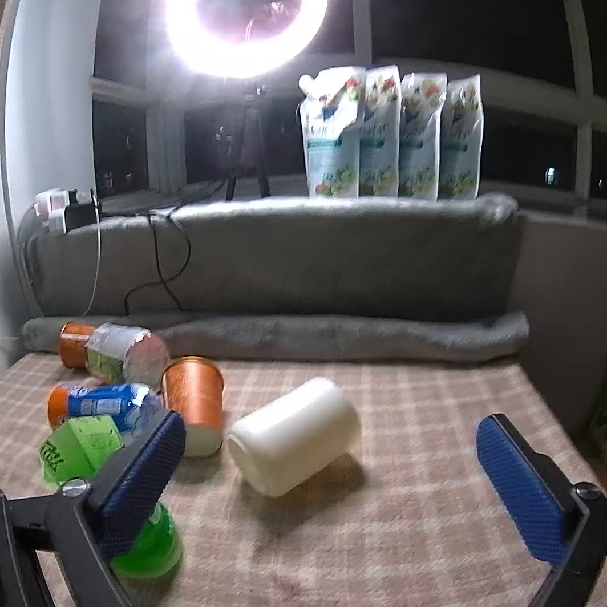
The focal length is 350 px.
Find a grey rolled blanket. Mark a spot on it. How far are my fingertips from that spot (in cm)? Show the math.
Where the fingertips would meet: at (332, 411), depth ≈ 12.9 cm
Grey rolled blanket: at (327, 336), depth ≈ 45.0 cm
Forward = object depth − fingertip depth = 45.0 − 12.9 = 32.1 cm
Right of the fingertips ≈ -0.3 cm
Down from the fingertips ≈ -0.8 cm
Distance = √(forward² + right² + down²) = √(32.1² + (-0.3)² + (-0.8)²) = 32.1 cm
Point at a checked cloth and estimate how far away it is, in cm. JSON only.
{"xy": [413, 553], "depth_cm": 20.6}
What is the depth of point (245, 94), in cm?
47.4
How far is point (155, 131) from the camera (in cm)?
100.8
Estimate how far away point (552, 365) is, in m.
0.508
